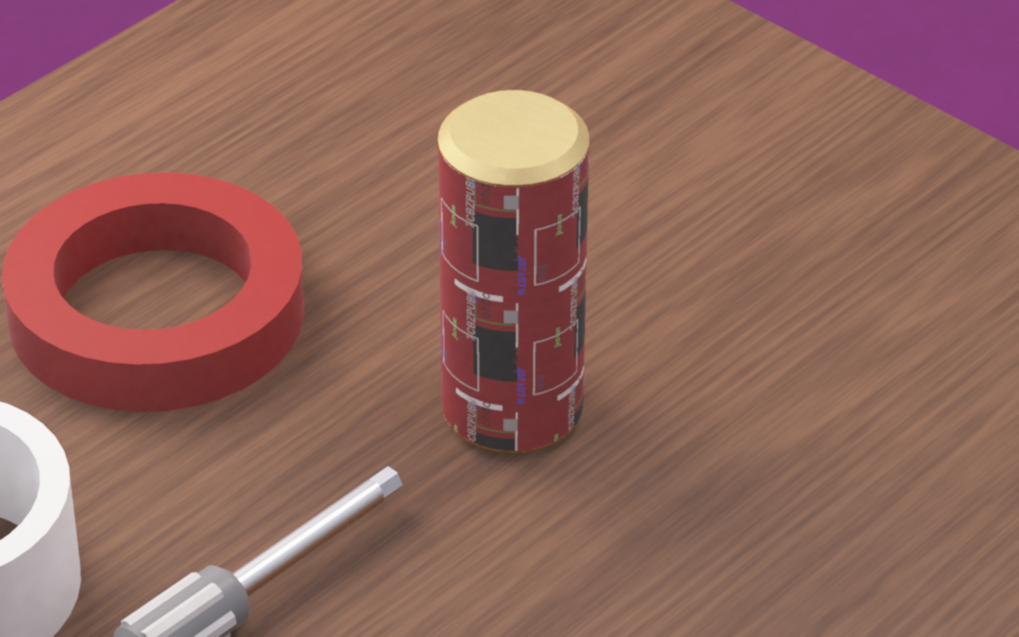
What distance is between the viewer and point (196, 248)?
1308 millimetres

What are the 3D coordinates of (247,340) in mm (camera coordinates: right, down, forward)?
(-98, 8, 1237)

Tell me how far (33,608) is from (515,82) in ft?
1.212

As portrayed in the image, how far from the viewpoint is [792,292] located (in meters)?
1.293

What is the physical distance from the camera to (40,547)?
1.123m

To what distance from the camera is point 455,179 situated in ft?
3.758

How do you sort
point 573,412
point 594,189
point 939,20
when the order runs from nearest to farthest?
point 573,412
point 594,189
point 939,20

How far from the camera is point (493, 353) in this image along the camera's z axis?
3.895ft

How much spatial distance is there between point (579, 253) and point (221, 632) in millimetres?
185

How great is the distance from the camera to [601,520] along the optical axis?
119.6cm

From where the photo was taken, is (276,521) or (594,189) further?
(594,189)

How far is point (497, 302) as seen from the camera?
1.171 meters

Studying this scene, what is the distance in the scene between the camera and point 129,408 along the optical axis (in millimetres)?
1239

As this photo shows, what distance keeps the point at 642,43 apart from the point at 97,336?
0.306 metres

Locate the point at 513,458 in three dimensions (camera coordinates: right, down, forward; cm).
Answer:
(0.1, 5.2, 122.1)

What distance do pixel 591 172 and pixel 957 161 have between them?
0.151 metres

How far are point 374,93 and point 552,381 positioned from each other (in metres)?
0.236

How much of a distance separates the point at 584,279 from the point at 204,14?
0.315m

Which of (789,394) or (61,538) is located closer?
(61,538)

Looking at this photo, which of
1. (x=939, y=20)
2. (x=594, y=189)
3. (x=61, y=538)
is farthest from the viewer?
(x=939, y=20)

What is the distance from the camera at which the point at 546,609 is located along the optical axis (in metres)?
1.162

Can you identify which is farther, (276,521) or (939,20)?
(939,20)

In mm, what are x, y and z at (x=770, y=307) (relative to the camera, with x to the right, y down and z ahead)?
(102, -4, 1286)
